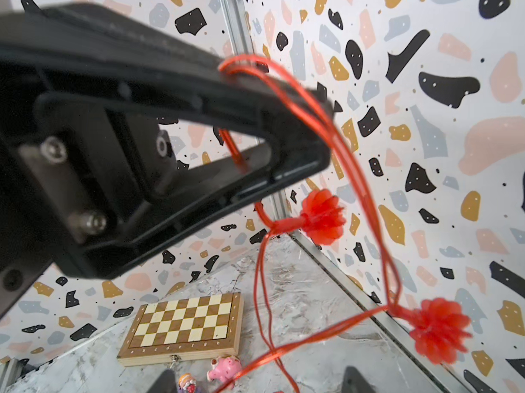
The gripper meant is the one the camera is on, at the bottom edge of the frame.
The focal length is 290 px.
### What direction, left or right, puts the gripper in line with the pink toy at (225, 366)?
left

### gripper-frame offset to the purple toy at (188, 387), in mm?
120 left / 350 down / 241 forward

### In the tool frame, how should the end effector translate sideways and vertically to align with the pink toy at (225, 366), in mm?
62 left / 335 down

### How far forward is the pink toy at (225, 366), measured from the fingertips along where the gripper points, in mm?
267

